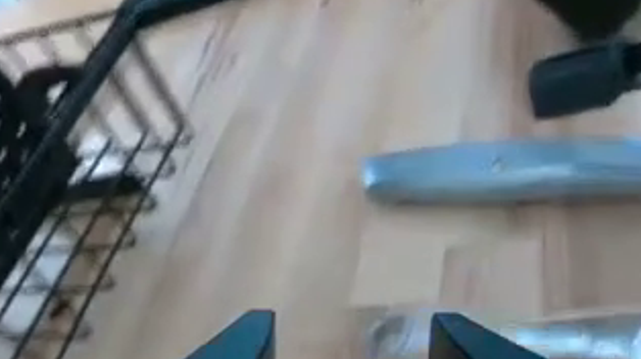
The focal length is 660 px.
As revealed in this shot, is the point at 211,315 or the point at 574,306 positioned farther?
the point at 211,315

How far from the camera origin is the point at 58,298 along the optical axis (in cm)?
41.3

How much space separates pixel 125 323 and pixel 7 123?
0.556ft

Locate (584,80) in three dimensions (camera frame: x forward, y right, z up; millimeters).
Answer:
(264, 102, 38)

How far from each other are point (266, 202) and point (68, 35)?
0.525m

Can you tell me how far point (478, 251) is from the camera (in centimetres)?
31.0

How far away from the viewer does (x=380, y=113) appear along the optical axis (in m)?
0.421

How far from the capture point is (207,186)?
1.447 feet

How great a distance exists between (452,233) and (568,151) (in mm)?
65

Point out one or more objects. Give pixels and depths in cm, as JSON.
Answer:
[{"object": "grey utility knife", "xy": [517, 172], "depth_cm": 31.1}]

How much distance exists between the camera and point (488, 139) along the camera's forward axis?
0.362m

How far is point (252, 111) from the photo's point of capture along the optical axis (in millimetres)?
489

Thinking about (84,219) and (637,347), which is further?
(84,219)

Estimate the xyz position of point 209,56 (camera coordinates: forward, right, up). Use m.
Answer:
(0.587, -0.098, 0.108)

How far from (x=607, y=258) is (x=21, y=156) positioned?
369 millimetres

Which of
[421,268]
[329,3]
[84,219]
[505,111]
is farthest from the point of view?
[329,3]

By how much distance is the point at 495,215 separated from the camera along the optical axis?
0.322 meters

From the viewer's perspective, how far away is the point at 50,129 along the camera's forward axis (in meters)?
0.469
